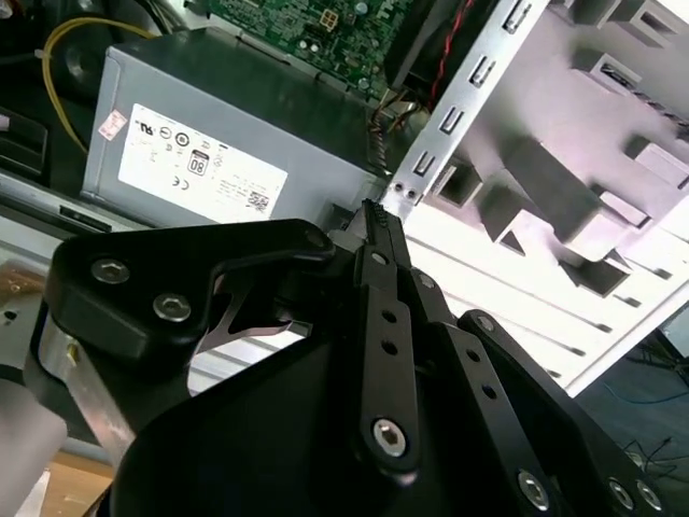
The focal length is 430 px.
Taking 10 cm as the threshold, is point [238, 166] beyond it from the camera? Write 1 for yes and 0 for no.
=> 1
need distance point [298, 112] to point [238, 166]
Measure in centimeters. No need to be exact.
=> 5 cm.
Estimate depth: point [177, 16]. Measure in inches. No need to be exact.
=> 12 in.
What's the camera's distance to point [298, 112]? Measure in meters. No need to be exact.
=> 0.24 m.
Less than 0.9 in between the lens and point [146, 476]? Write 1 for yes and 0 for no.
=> 0
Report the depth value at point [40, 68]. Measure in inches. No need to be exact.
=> 13 in.
